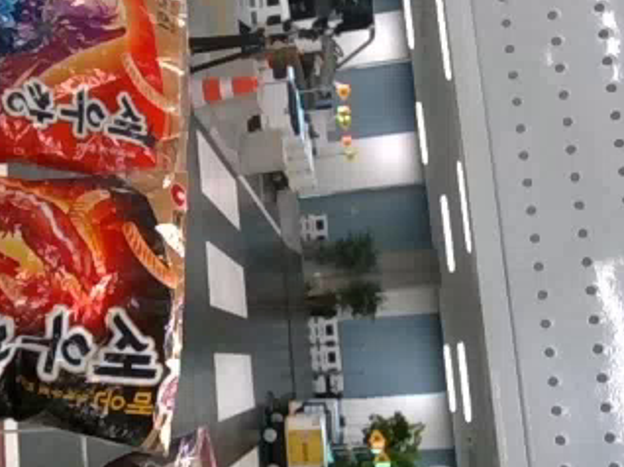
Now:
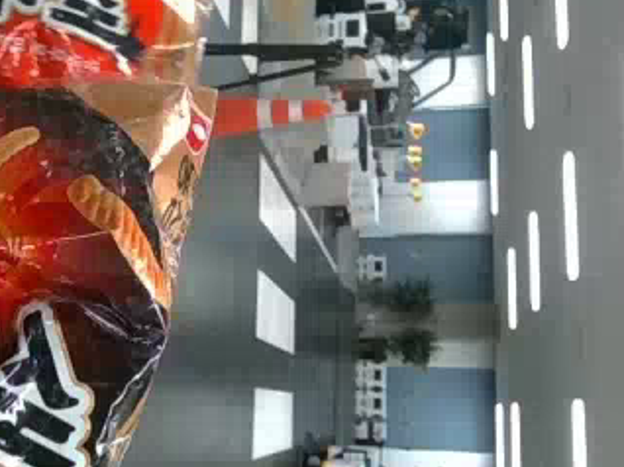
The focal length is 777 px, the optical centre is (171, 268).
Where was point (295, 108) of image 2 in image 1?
[226, 85]
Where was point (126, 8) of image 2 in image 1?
[145, 120]
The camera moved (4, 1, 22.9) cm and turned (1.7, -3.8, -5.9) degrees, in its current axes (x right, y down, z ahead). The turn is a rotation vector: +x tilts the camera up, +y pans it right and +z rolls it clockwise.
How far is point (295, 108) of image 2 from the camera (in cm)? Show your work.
Match in image 1: (226, 85)
Lens distortion: small
Corrected for the turn = (226, 85) rotated by (-1.7, 3.8, 5.9) degrees = (295, 117)
Shift in y = 117 − 108 = 9 px, too small to triangulate
Estimated depth ≈ 396.9 cm
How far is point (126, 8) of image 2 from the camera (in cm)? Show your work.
Match in image 1: (145, 120)
Lens distortion: small
Corrected for the turn = (145, 120) rotated by (-1.7, 3.8, 5.9) degrees = (211, 144)
Shift in y = 144 − 8 = 136 px
Pixels from centre = 144 − 268 = -124 px
Depth = (focal length × move down − pixels from centre × move ahead) / shift = (777 × 1 − (-124) × 22.9) / 136 = (777 − (-2839.6)) / 136 = 3616.6 / 136 = 26.6 cm
